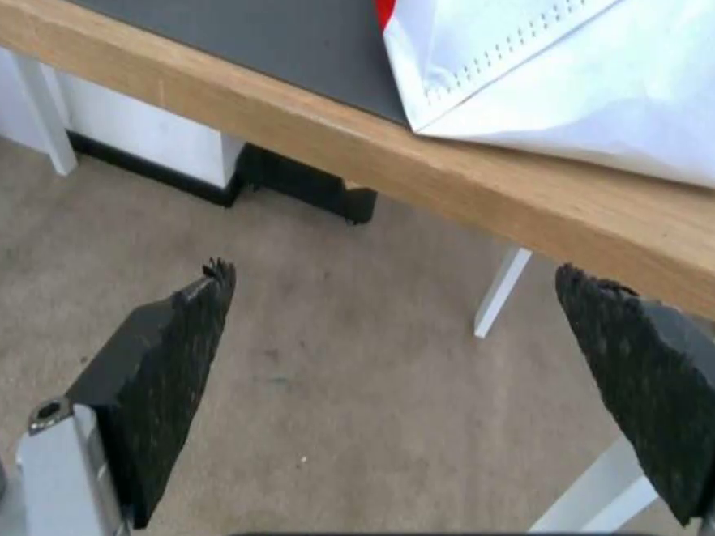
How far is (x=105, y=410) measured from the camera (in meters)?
0.071

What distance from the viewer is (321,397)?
98.5cm

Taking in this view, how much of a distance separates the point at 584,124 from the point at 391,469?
0.844 m

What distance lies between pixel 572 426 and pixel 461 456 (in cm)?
36.0

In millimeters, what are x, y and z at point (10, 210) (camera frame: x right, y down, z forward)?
(-938, -116, 1088)

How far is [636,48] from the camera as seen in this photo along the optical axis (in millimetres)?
172

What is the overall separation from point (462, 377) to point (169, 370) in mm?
1082

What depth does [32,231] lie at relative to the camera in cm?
106.5

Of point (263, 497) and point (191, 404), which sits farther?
point (263, 497)

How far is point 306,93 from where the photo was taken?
0.210m

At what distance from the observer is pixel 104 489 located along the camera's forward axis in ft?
0.228

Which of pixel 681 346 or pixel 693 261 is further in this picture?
pixel 693 261

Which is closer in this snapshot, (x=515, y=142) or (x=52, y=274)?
(x=515, y=142)

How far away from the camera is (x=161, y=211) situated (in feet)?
3.872

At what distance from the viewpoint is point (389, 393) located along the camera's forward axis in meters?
1.028

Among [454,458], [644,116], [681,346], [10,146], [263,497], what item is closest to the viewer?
[681,346]

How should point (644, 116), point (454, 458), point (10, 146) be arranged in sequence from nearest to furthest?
1. point (644, 116)
2. point (454, 458)
3. point (10, 146)

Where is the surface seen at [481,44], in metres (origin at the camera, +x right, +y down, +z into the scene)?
(0.056, -0.076, 0.178)

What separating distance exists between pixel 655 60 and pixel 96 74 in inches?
10.91

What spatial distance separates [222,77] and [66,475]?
175 mm

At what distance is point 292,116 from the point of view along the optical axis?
0.202 meters

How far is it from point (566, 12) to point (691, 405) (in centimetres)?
13.9

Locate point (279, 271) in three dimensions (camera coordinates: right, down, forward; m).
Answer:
(-0.225, 0.009, 1.154)
